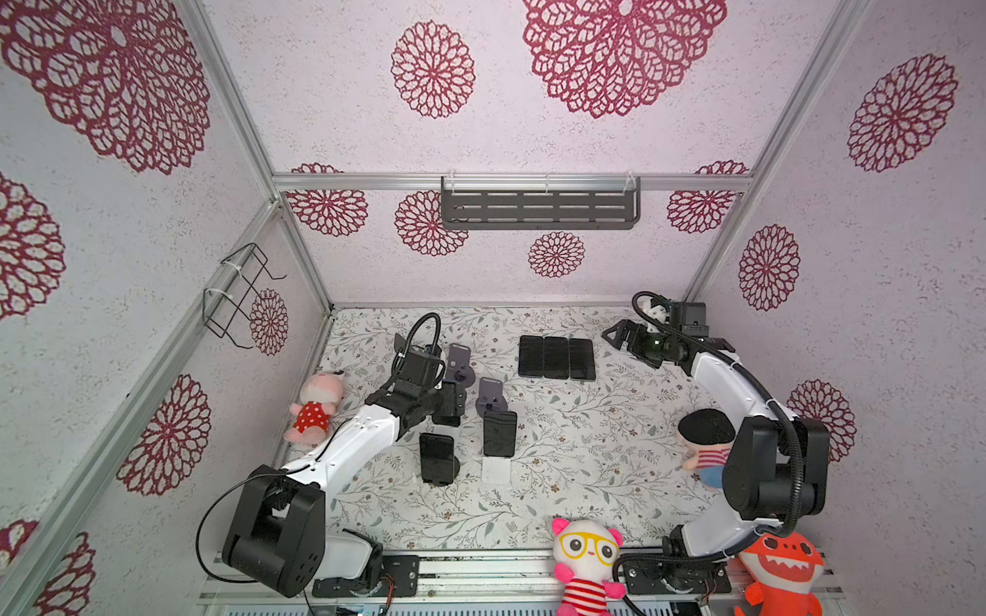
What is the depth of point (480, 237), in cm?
110.0
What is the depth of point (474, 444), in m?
0.940
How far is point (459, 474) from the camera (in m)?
0.893
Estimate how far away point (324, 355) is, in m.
1.119
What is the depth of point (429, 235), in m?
1.089
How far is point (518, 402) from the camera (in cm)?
101.7
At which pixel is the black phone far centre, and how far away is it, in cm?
(532, 349), 113.0 cm
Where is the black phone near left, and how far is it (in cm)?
(438, 463), 97.3 cm
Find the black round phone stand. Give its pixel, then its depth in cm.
(456, 466), 90.1 cm
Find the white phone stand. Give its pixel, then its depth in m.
(495, 470), 0.892 m
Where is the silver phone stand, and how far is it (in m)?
(454, 431), 0.947 m
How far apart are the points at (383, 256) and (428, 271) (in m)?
0.140
